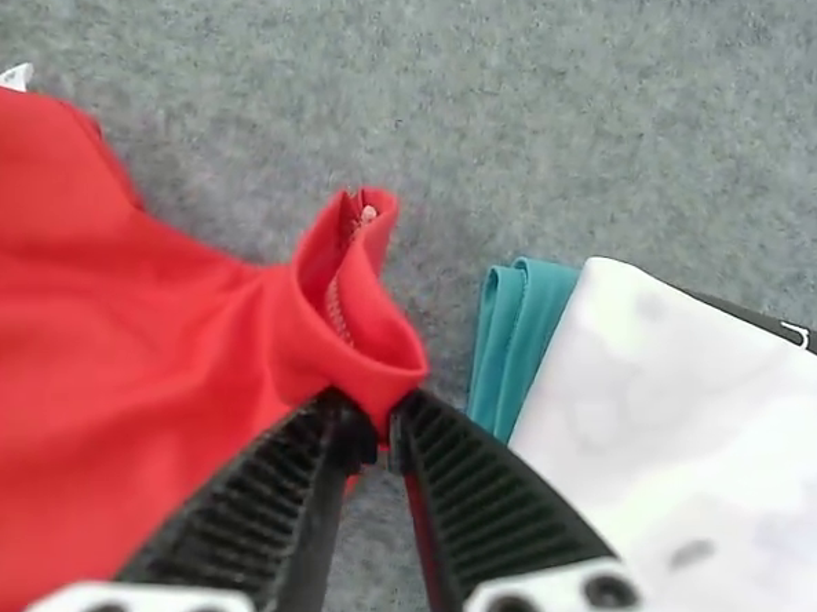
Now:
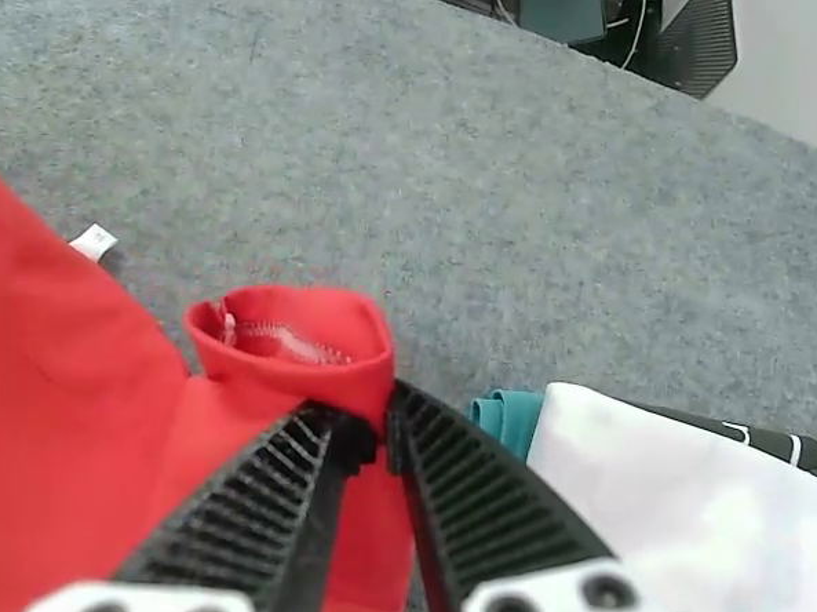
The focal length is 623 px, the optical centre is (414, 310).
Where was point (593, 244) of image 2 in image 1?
[661, 86]
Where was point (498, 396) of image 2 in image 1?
[521, 265]
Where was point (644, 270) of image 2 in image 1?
[717, 127]
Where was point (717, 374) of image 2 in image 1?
[779, 262]
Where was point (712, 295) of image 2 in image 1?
[793, 167]
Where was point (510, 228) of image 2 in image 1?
[562, 53]
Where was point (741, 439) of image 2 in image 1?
[799, 342]
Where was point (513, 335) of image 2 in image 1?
[547, 192]
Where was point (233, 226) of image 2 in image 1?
[208, 11]
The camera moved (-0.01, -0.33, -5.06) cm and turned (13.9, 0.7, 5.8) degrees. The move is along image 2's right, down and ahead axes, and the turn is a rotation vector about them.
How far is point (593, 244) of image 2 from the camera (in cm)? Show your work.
In image 1: (661, 86)
Lens distortion: small
Without the rotation = (661, 86) rotated by (-13.9, -0.7, -5.8) degrees = (623, 225)
Parallax in x = 623 - 593 = 30 px
Pixels from centre = 623 - 414 = 209 px
Depth = (focal length · move right - pixels from centre · move ahead) / parallax = (623 · (-0.01) - 209 · (-5.06)) / 30 = (-6.23 - (-1057.54)) / 30 = 1051.31 / 30 = 35.0 cm
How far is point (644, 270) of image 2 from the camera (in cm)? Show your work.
In image 1: (717, 127)
Lens distortion: small
Without the rotation = (717, 127) rotated by (-13.9, -0.7, -5.8) degrees = (683, 256)
Parallax in x = 683 - 644 = 39 px
Pixels from centre = 683 - 414 = 269 px
Depth = (focal length · move right - pixels from centre · move ahead) / parallax = (623 · (-0.01) - 269 · (-5.06)) / 39 = (-6.23 - (-1361.14)) / 39 = 1354.91 / 39 = 34.7 cm
